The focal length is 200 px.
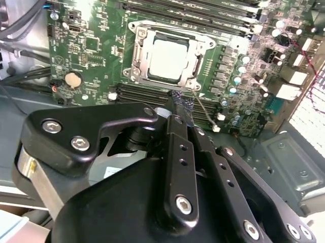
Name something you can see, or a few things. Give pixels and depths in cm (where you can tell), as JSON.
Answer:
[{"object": "cpu cover", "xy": [195, 62], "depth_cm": 24.6}, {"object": "thin wire locking lever", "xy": [207, 116]}]

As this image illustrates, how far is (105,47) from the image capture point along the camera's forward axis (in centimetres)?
24.1

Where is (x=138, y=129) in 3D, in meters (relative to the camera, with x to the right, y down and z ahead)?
(-0.012, 0.005, 0.107)

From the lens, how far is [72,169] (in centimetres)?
6.9

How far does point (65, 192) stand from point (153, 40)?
20.2 cm

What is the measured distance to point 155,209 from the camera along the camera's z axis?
65 millimetres

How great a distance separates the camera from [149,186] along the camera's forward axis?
7.2 cm

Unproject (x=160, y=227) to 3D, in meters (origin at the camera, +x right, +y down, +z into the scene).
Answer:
(0.000, 0.032, 0.060)

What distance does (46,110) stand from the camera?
0.257 ft

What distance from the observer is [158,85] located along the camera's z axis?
264 millimetres

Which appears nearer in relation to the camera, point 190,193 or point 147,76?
point 190,193

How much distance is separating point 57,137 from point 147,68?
191mm

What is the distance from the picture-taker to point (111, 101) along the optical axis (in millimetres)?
268

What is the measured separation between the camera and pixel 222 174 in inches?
3.36

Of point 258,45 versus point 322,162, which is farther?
point 258,45

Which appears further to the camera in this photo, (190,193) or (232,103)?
(232,103)

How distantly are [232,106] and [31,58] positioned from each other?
11.07 inches

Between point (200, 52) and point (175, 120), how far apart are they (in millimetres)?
150
